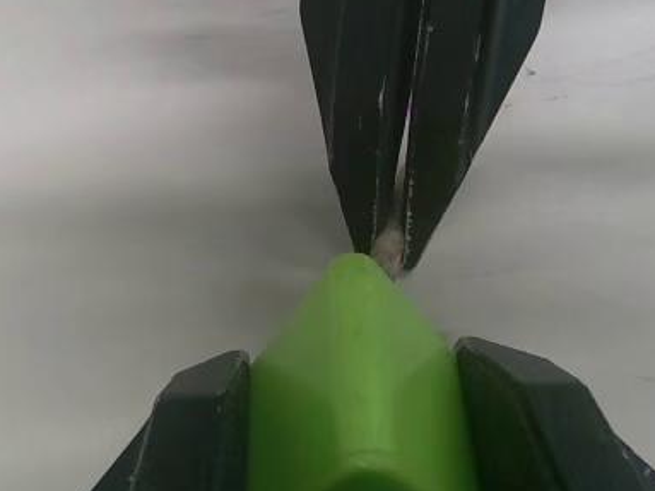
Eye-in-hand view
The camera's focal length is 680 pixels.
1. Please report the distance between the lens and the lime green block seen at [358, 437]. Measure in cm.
About 7.2 centimeters from the camera.
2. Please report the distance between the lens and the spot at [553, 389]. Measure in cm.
About 7.3 centimeters from the camera.
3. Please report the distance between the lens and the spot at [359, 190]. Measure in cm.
About 10.8 centimeters from the camera.
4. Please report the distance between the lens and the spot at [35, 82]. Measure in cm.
About 15.2 centimeters from the camera.
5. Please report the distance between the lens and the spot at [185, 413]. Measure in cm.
About 7.2 centimeters from the camera.
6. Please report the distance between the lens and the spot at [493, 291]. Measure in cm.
About 10.9 centimeters from the camera.
